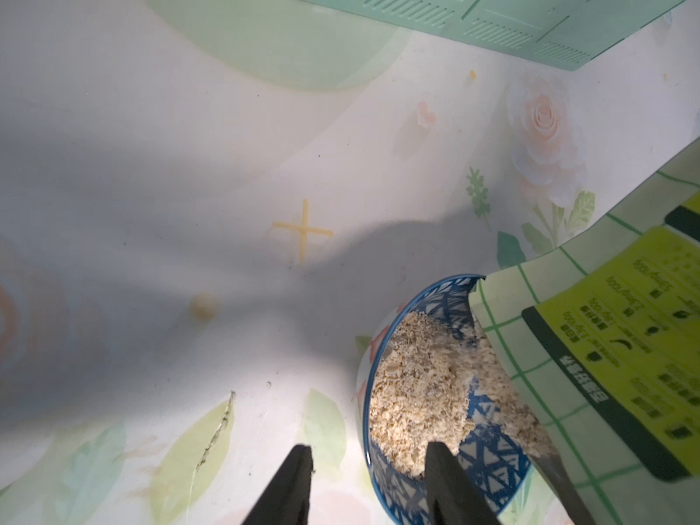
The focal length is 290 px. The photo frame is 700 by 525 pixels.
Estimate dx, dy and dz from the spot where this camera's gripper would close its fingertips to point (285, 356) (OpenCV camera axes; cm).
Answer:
(-4.1, -0.8, 6.8)

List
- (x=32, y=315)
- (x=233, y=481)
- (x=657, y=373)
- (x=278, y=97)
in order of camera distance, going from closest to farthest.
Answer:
(x=657, y=373)
(x=32, y=315)
(x=233, y=481)
(x=278, y=97)

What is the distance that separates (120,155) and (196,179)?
0.03 m

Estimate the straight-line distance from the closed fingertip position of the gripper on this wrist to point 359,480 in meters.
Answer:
0.10

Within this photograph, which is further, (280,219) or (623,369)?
(280,219)

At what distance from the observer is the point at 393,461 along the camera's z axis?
164 millimetres

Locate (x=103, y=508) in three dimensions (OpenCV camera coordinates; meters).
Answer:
(-0.106, 0.099, 0.127)

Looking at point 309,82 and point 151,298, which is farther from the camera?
point 309,82

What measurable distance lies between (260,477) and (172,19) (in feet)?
0.70

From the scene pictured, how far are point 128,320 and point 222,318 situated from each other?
0.122 feet

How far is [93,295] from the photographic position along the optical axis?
13.1 cm

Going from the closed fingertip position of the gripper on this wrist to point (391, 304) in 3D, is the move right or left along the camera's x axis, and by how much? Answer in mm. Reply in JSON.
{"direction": "right", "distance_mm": 21}

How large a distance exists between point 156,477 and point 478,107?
0.955ft

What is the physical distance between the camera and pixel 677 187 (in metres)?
0.12

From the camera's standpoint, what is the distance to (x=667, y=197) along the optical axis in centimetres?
12.5

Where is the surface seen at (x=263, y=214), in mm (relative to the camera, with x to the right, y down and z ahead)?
(-45, -23, 160)

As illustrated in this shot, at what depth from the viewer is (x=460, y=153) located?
0.711 feet

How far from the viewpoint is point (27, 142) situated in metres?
0.13

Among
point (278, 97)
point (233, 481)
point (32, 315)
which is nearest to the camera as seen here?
point (32, 315)

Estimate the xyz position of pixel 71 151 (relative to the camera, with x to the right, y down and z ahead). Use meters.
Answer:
(-0.114, -0.043, 0.132)

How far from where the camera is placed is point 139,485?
132mm

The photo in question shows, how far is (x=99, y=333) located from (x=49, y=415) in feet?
0.11

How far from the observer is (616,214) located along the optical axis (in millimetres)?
140

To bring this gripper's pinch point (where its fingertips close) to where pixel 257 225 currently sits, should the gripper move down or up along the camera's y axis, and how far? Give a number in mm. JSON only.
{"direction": "up", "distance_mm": 74}

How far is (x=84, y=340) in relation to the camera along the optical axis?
129 mm

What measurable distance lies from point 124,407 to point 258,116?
0.14 meters

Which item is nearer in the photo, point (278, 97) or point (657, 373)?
point (657, 373)
